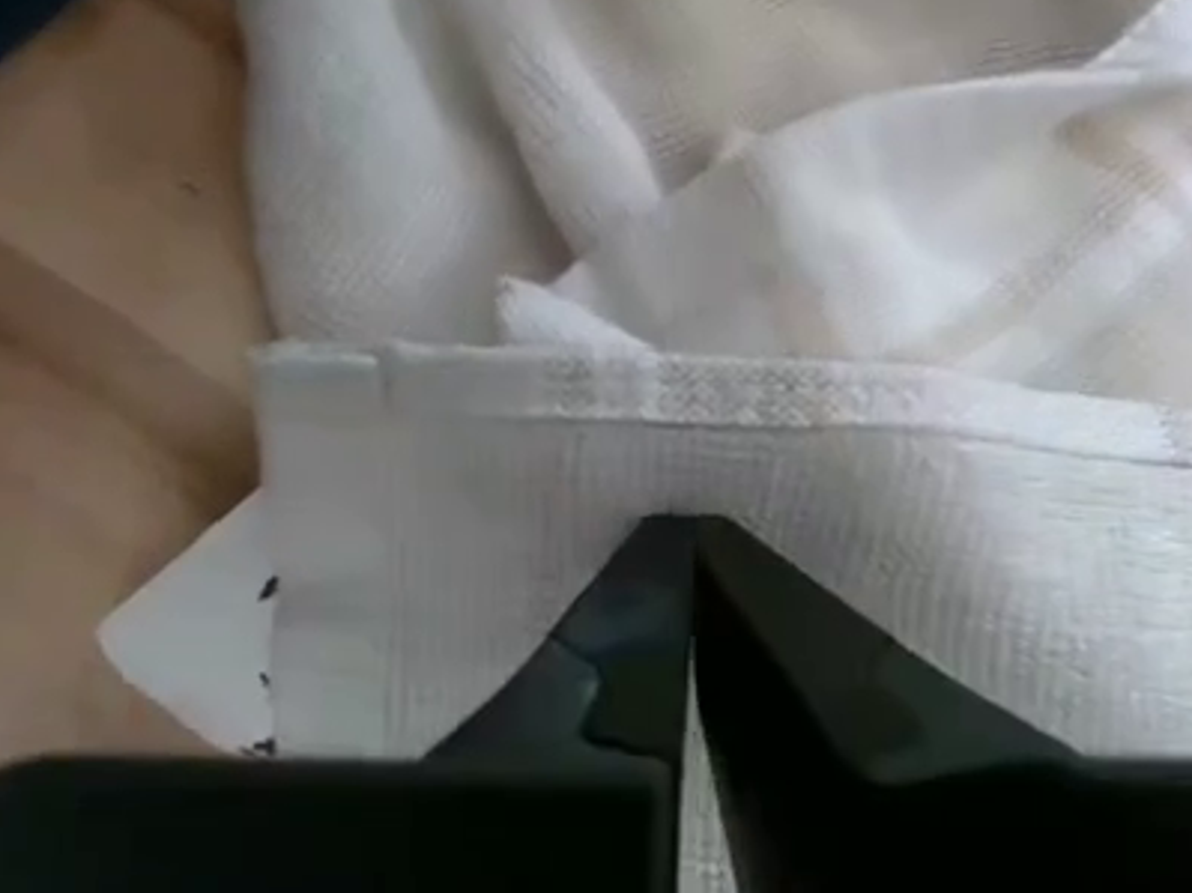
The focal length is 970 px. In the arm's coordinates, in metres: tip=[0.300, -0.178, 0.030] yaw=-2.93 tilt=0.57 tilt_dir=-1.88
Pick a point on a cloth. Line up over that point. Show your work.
Cloth: at (811, 219)
Spot straight below the gripper: (588, 560)
Offset right in the picture ≈ 0.013 m
Offset up in the picture ≈ 0.040 m
Picture right, in the arm's axes = (cos(yaw), sin(yaw)) = (cos(-2.93), sin(-2.93)) = (-0.978, -0.210)
Picture up, in the arm's axes = (-sin(yaw), cos(yaw)) = (0.210, -0.978)
Move = offset right × picture right + offset up × picture up = 0.013 × (-0.978, -0.210) + 0.040 × (0.210, -0.978) = (-0.004, -0.042) m
Target = tip + move = (0.300, -0.178) + (-0.004, -0.042) = (0.296, -0.220) m
Length of the move = √((-0.004)² + (-0.042)²) = 0.042 m
Lined up to begin with (within 0.02 m)? 0.042 ≥ 0.02, so no
